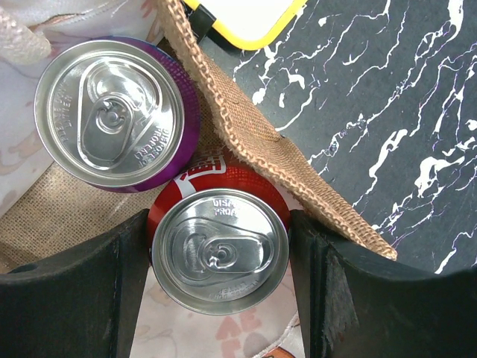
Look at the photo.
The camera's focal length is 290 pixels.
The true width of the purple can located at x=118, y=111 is 6 cm.
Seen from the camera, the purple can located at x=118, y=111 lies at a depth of 11 cm.
